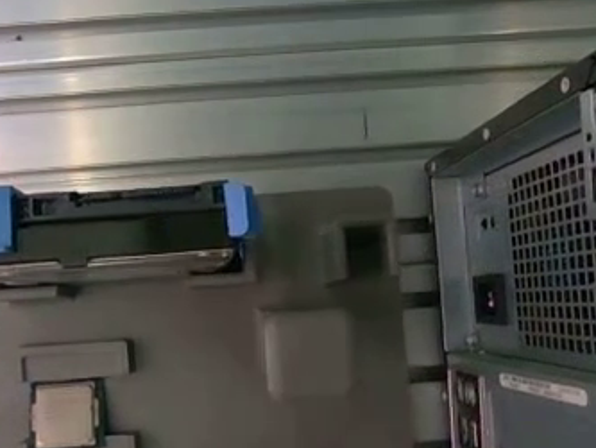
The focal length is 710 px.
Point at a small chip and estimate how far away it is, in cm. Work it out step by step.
Pixel: (65, 411)
Edge pixels: (31, 415), (97, 415)
Size in pixels = 97 − 31 = 66 px
True size ≈ 3.3 cm
Distance from the camera = focal length × true size ÷ size in pixels = 710 × 3.3 ÷ 66 = 35.5 cm
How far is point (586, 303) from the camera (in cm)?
24.5
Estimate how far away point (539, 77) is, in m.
0.388
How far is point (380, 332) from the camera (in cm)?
37.4
